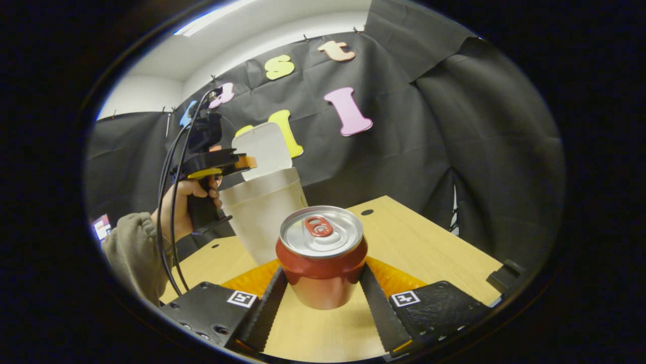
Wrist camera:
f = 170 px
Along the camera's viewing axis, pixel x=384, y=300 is 2.6 in out.
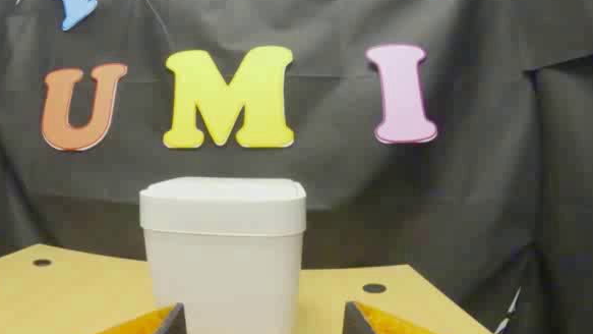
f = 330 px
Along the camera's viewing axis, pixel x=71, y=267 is 26.4 in out.
